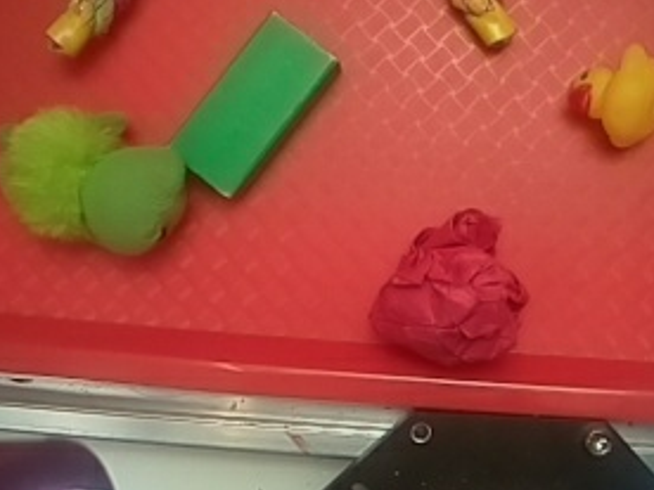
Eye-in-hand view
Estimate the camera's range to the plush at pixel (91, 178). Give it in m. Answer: ~0.267 m.
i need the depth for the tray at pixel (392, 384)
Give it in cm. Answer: ~27.0 cm.
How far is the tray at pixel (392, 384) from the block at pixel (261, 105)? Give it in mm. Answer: ~106 mm.
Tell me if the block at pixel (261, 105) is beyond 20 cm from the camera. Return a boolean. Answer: True
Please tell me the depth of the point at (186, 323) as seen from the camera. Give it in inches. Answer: ~11.4 in.
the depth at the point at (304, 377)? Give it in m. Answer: ~0.273 m.
